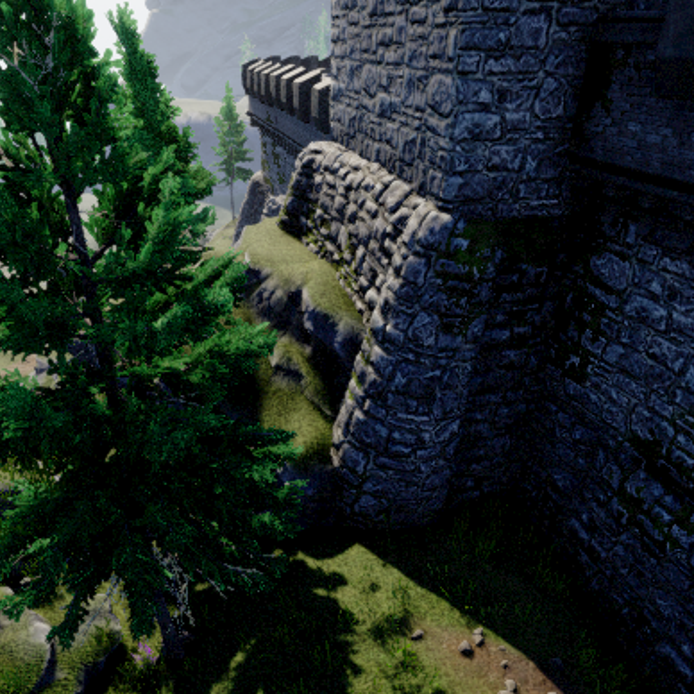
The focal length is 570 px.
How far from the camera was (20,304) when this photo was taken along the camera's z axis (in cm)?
672

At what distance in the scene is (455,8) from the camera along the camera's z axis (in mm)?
12392

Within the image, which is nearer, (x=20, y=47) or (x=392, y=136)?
(x=20, y=47)

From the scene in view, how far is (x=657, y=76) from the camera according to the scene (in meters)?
11.0

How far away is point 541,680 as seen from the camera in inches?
417

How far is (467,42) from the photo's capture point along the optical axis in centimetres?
1223

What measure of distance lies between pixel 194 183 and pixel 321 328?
4.97 m

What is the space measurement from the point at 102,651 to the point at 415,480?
8.22 m

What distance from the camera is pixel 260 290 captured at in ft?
63.3

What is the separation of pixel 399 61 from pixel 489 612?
13.3m

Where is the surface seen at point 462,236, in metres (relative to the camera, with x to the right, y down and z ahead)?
(2.58, -2.38, 13.31)

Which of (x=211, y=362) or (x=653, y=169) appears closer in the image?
(x=211, y=362)

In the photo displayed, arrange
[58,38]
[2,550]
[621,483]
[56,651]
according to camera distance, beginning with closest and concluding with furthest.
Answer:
[58,38], [2,550], [56,651], [621,483]

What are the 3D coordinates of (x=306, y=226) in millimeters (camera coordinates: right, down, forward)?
(-1451, -4153, 21079)

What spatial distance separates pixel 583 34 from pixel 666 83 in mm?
2625

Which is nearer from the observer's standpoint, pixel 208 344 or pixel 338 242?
pixel 208 344

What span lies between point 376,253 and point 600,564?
9.82 m

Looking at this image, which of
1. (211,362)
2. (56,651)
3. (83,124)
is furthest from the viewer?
(56,651)

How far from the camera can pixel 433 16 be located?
43.6ft

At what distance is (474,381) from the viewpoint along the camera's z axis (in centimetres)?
1487

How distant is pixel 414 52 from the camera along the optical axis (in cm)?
1437

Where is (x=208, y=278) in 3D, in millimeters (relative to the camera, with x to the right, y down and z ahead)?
(-2045, -959, 8596)

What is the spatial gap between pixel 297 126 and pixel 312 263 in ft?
59.2
